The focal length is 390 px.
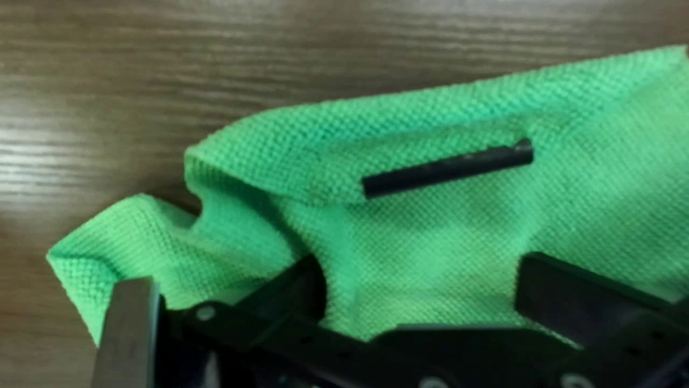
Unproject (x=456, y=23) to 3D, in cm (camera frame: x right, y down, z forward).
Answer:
(3.4, -5.3, 12.2)

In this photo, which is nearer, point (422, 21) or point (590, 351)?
point (590, 351)

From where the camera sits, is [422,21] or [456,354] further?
[422,21]

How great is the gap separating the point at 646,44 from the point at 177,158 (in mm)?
156

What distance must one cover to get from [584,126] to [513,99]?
27 millimetres

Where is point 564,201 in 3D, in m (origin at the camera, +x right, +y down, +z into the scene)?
(0.072, 0.002, 0.131)

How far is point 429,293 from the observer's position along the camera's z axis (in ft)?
0.468

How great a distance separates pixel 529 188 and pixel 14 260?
0.190 metres

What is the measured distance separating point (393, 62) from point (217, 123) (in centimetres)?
6.2

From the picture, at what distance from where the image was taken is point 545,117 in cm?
12.2

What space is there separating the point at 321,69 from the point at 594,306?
0.100 metres

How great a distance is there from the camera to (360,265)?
5.53 inches

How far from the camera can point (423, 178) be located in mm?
125

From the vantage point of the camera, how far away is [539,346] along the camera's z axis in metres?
0.089

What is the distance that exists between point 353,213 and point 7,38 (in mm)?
124

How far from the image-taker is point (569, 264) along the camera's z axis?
0.417 ft

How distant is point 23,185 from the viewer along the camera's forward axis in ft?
0.462

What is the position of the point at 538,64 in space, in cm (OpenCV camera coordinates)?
(6.0, -4.2, 12.5)

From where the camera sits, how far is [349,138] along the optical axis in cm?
12.1

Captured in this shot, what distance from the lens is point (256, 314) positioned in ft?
0.325
